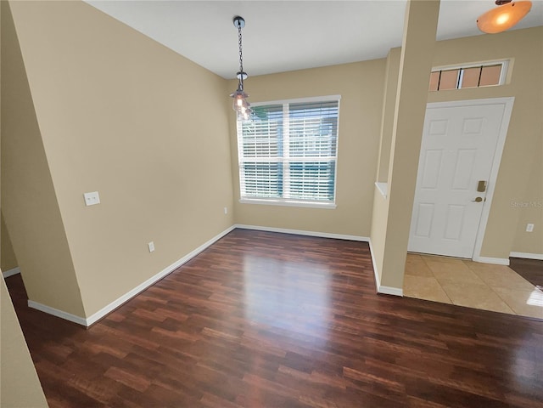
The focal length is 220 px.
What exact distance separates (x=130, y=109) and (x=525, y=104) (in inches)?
170

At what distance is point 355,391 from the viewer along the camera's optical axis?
1389 mm

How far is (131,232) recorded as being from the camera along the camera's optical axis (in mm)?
2281

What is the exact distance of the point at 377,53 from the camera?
9.35ft

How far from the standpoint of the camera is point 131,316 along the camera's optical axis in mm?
2072

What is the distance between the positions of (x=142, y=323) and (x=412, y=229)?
348 centimetres

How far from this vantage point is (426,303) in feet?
7.07

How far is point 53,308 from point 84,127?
68.4 inches

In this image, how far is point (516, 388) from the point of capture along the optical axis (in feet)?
4.53

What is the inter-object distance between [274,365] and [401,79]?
99.2 inches

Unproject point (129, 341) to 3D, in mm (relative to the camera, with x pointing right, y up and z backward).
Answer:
(-1180, -1138, -1800)

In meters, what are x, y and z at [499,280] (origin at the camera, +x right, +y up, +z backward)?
(2.61, -0.87, -2.48)

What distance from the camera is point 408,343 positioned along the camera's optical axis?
1.71 m

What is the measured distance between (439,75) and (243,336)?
12.1 feet

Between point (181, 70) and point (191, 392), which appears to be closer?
point (191, 392)

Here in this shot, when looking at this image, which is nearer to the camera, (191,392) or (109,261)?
(191,392)

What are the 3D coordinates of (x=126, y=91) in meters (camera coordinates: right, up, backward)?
(-1.44, 1.12, -2.16)

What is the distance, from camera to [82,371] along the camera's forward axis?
5.12ft

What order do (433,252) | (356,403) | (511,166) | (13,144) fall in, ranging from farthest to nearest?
1. (433,252)
2. (511,166)
3. (13,144)
4. (356,403)

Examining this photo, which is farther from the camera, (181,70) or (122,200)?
(181,70)

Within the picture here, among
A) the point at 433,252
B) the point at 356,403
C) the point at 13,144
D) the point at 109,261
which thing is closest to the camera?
the point at 356,403

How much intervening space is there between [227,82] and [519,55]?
377 centimetres

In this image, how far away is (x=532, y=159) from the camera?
2551 mm
